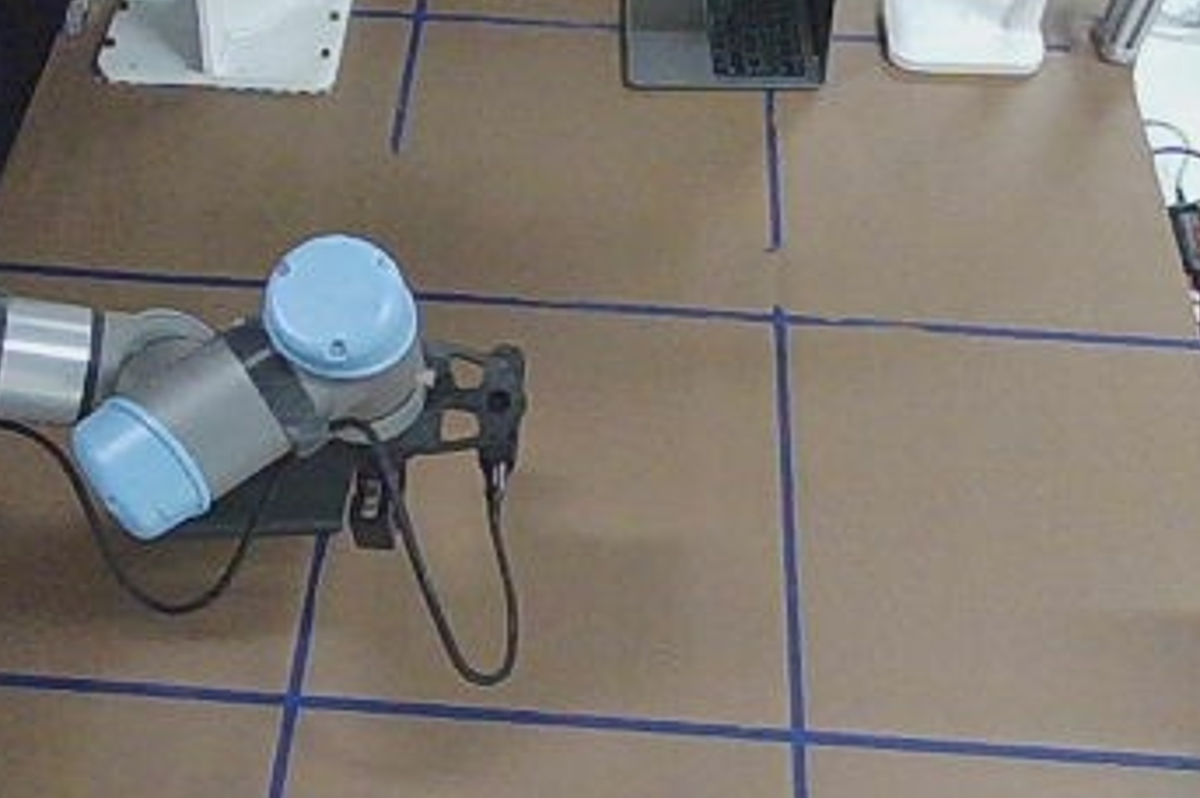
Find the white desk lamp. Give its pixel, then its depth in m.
(1002, 29), 1.442 m
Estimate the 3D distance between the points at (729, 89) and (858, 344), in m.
0.350
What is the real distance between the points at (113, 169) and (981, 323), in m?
0.888
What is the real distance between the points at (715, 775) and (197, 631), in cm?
43.1
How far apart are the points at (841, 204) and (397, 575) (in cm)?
59.4
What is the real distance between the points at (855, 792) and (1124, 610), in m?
0.285
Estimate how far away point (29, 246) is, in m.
1.281
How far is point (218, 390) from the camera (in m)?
0.676
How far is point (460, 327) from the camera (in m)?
1.228
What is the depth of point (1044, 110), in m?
1.399
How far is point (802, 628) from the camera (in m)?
1.058
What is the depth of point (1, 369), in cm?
74.6
